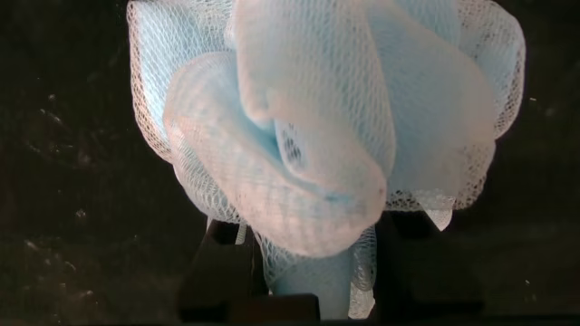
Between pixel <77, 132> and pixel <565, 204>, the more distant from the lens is pixel <565, 204>.
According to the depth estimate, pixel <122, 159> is 6 in from the camera.
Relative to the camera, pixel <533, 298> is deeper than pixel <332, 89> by 7 in.
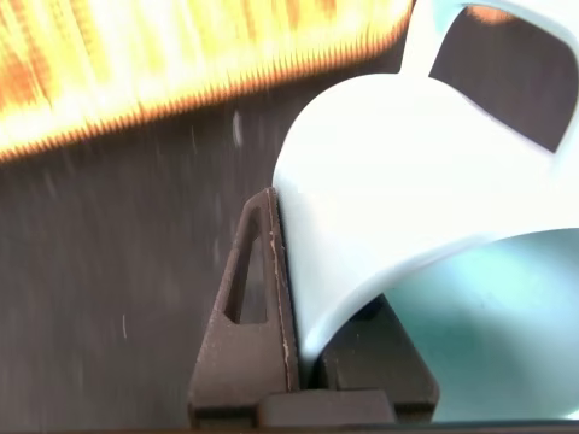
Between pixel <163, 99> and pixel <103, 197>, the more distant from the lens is pixel <103, 197>.
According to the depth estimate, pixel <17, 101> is 8 in from the camera.
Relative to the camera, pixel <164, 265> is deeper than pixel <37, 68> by 2 in.
